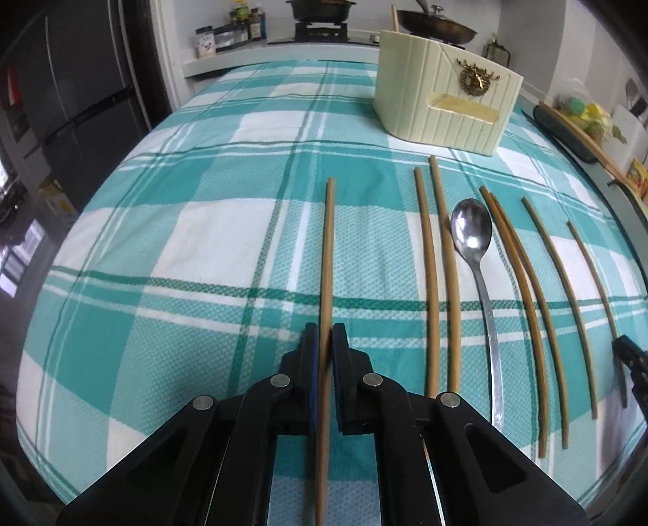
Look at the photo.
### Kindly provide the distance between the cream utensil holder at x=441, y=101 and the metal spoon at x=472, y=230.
15.6 cm

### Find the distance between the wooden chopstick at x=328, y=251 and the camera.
15.5 cm

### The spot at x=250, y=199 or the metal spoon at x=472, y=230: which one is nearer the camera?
The metal spoon at x=472, y=230

